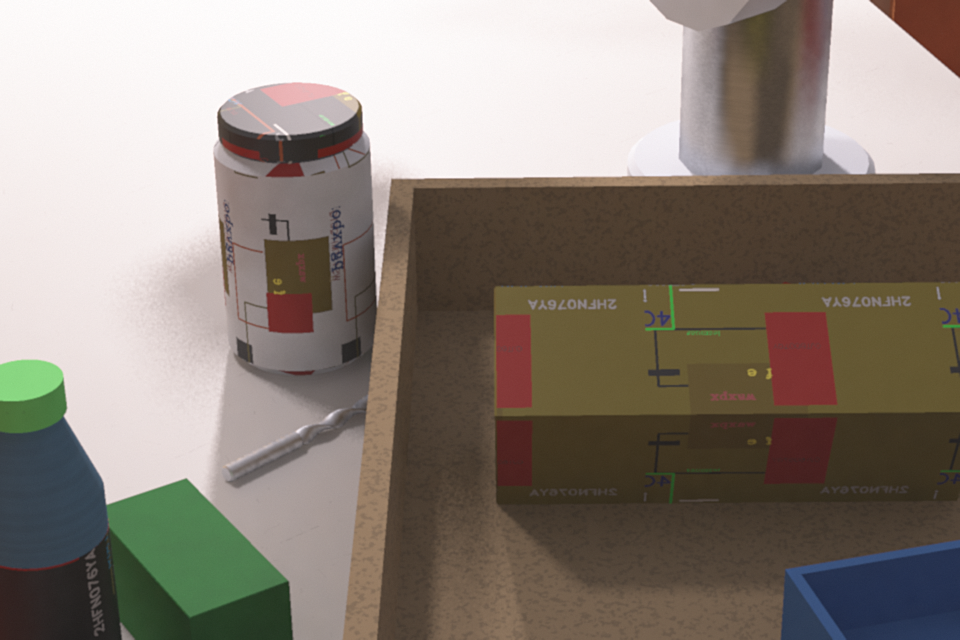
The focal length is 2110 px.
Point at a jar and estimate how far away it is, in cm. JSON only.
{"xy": [296, 227], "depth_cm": 102.6}
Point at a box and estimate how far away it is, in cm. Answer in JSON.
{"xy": [727, 393], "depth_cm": 90.9}
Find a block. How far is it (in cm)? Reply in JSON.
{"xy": [192, 571], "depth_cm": 83.7}
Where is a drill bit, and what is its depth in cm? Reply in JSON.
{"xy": [289, 442], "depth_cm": 100.0}
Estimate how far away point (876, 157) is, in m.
1.301
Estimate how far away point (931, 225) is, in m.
1.099
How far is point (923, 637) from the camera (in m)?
0.861
